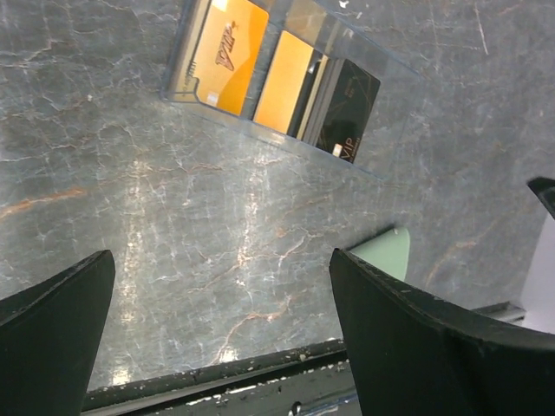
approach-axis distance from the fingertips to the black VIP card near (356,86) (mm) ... 215
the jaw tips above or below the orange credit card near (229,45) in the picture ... below
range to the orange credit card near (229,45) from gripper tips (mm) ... 184
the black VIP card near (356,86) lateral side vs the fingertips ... right
